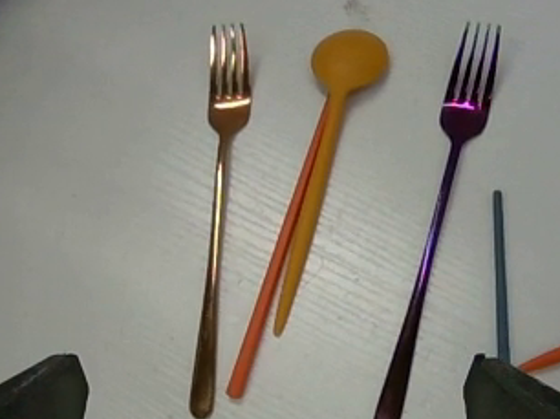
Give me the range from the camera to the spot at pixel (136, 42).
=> 43.3cm.
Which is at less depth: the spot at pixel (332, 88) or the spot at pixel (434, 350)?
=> The spot at pixel (434, 350).
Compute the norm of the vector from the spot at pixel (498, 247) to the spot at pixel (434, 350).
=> 5.8cm.
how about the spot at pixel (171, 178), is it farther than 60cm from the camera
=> No.
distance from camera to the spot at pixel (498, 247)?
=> 34.3cm.
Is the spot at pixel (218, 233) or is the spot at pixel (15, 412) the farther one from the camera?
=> The spot at pixel (218, 233).
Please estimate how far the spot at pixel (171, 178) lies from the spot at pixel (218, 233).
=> 4.5cm.
